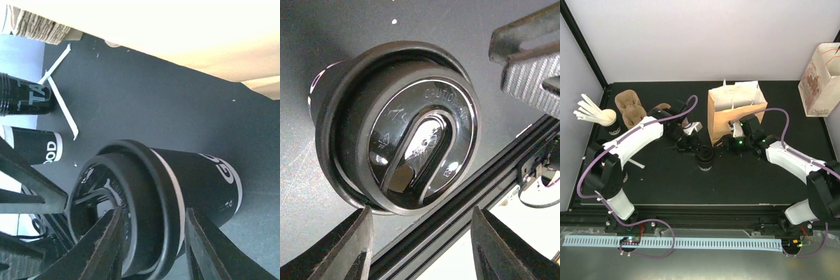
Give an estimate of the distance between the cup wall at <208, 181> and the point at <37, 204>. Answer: 120 mm or so.
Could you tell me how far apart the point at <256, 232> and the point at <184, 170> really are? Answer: ~98 mm
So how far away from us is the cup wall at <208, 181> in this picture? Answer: Estimated at 151 mm.
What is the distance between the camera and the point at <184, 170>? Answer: I'd say 140 mm.
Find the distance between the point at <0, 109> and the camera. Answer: 450 mm or so.
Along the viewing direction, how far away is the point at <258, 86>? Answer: About 138 mm.
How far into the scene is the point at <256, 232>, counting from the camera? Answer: Its depth is about 182 mm.
